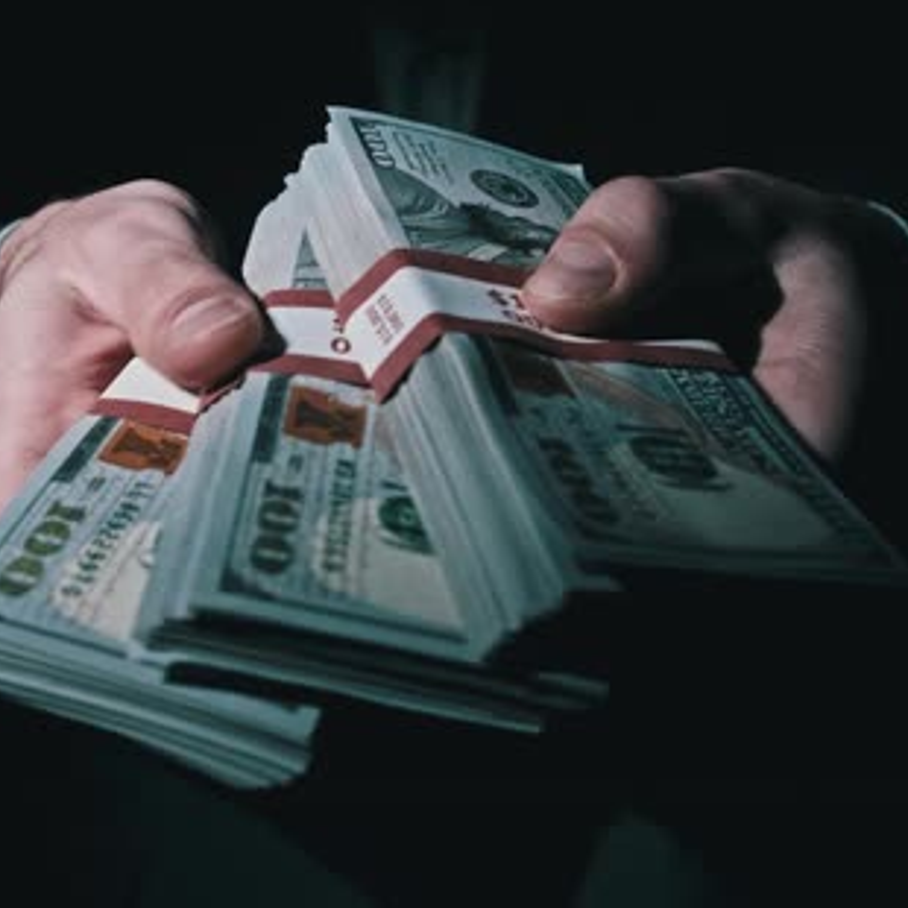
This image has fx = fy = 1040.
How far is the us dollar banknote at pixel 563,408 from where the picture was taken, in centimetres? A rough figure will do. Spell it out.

twenty-two centimetres

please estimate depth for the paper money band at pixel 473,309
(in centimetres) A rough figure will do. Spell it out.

twenty-three centimetres

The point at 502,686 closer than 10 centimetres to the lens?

no

